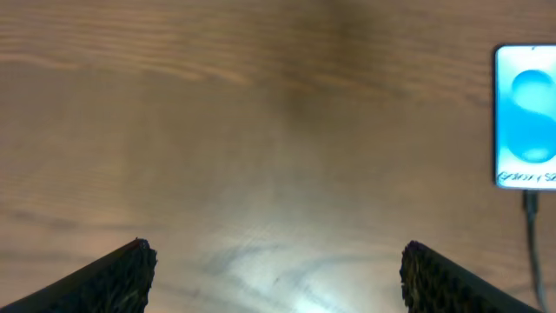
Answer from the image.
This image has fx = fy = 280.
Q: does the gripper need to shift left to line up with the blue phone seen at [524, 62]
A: No.
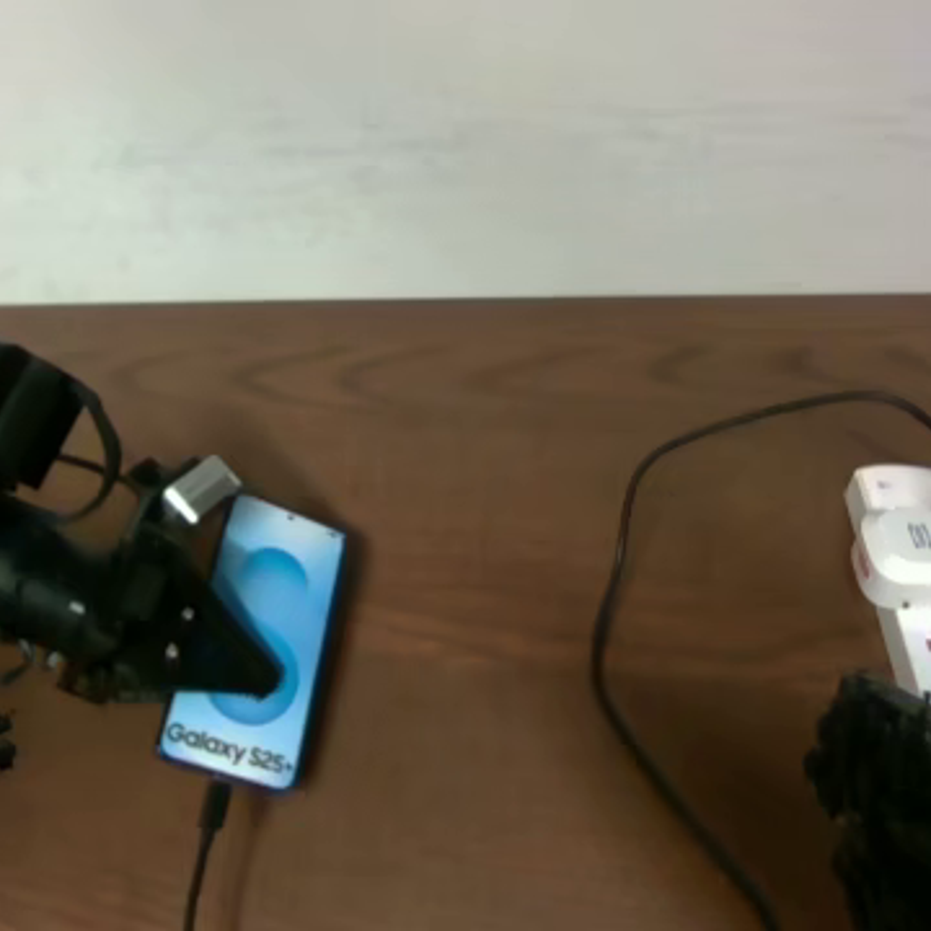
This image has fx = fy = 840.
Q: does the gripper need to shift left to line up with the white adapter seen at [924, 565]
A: No.
